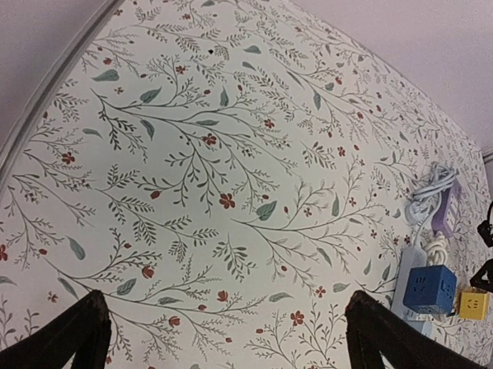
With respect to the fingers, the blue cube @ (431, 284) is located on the right.
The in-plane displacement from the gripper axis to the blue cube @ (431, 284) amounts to 280 mm right and 182 mm down.
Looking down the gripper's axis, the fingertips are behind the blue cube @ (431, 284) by 136 mm.
